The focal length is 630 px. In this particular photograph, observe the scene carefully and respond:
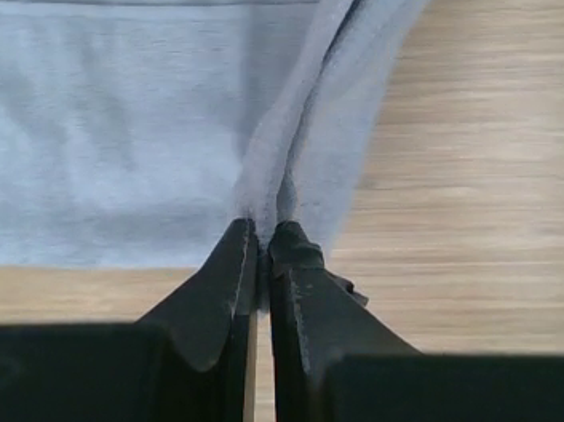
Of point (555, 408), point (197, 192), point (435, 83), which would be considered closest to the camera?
point (555, 408)

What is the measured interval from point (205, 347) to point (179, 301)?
0.79 inches

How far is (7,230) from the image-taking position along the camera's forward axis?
11.44 inches

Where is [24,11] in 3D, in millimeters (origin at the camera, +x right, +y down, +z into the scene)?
(-109, -84, 257)

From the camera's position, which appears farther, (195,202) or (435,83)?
(195,202)

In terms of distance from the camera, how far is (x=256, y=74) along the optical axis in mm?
258

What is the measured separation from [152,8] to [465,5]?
0.127m

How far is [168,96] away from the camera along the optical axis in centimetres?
26.4

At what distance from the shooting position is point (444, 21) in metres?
0.245

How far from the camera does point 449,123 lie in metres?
0.258

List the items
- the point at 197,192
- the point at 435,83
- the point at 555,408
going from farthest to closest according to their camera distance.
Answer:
the point at 197,192 → the point at 435,83 → the point at 555,408

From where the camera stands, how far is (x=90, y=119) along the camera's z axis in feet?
0.887

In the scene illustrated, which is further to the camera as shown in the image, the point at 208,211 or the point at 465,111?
the point at 208,211

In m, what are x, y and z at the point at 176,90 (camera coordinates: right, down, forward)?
(-0.045, -0.052, 0.263)

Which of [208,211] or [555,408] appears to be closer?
[555,408]

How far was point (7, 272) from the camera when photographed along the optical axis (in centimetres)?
29.8

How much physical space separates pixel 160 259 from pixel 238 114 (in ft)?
0.255

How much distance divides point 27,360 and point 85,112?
25.1 cm

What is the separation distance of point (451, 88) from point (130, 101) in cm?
13.5

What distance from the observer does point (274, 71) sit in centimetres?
25.6

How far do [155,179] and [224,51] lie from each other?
0.065m

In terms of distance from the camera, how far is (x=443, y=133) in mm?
260

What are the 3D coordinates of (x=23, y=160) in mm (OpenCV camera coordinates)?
(-117, -23, 279)
